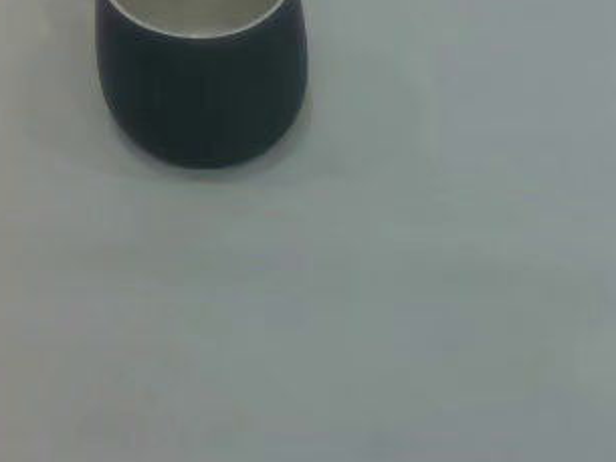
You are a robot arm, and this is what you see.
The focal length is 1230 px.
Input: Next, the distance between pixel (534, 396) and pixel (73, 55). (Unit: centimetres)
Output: Around 27.3 cm
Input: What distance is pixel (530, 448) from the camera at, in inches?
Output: Around 19.3 in
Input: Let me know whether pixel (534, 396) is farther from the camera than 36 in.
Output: No
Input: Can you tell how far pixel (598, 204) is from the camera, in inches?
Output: Around 21.9 in
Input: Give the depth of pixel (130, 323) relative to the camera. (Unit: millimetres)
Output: Around 521 mm
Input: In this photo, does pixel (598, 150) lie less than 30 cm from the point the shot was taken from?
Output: No
